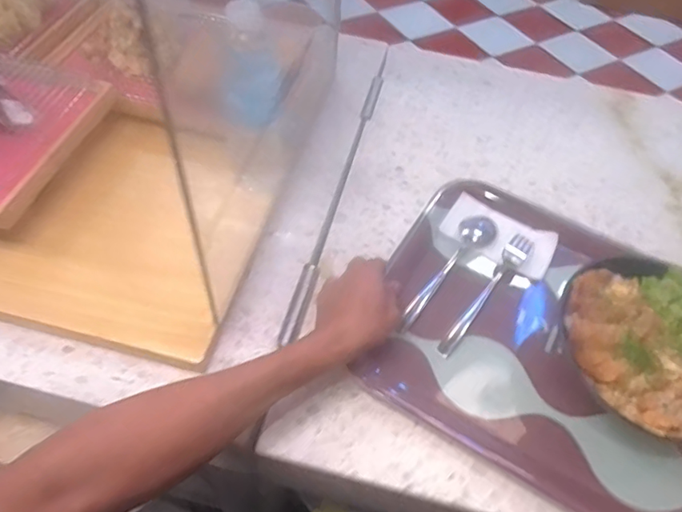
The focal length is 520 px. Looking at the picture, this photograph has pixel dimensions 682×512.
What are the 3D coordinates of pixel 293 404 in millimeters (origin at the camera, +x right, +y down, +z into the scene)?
(-46, 144, 505)

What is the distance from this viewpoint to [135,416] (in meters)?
0.384

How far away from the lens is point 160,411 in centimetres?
39.2

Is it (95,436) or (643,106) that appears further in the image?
(643,106)

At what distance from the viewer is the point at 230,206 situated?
2.090 feet

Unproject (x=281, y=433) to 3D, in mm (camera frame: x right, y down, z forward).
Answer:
(-55, 165, 484)

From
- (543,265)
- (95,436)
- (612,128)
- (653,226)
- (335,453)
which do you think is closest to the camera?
(95,436)

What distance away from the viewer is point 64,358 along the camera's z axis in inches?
20.32

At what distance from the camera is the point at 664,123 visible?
0.830 meters

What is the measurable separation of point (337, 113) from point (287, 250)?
0.276 m

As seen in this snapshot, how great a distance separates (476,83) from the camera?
0.866 metres

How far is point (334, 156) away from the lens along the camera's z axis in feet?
2.377

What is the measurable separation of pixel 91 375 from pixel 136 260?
12.5 cm

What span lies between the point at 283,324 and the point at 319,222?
0.148 metres

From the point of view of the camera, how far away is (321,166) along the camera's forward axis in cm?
70.5

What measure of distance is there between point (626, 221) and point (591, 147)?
0.481 feet

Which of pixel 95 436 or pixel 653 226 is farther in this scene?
pixel 653 226

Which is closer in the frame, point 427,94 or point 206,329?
point 206,329

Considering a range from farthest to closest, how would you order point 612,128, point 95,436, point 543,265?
1. point 612,128
2. point 543,265
3. point 95,436

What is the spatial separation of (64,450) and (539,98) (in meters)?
0.813

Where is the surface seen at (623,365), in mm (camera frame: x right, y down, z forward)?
(252, 97, 464)

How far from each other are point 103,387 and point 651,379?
50.3cm

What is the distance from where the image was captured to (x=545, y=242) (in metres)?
0.624
